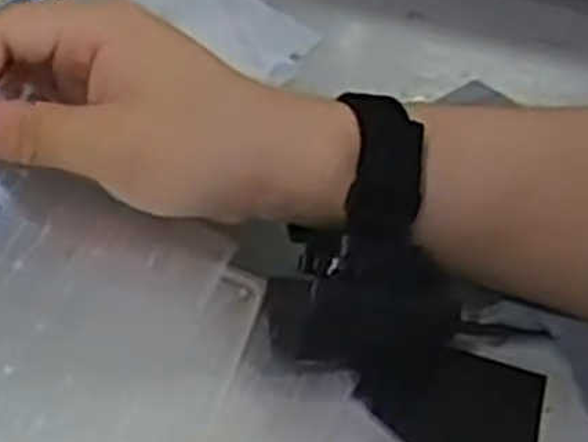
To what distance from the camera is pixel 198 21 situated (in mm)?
533

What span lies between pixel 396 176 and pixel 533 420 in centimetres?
11.4

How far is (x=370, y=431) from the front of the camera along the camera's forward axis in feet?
1.26

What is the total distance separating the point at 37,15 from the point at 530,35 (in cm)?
33.3

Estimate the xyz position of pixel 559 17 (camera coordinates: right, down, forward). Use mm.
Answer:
(159, -122, 600)

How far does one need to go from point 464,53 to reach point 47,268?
0.970 ft

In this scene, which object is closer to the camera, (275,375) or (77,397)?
(77,397)

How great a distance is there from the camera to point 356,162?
36.8 cm

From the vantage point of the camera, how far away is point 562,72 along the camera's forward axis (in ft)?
1.84

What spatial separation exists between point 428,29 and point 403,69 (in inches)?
1.74

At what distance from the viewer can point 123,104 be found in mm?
353

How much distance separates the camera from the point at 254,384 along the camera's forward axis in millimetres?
368

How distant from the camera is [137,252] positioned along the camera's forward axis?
0.38 m

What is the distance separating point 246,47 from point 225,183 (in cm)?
18.3

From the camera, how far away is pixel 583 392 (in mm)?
416

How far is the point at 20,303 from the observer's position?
1.133 ft

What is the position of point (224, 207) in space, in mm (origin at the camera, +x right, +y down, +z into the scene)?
(-26, -5, 368)

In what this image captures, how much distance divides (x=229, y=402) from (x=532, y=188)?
14.5cm

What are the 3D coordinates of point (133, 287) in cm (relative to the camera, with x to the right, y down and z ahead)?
(-5.9, 2.4, 36.8)
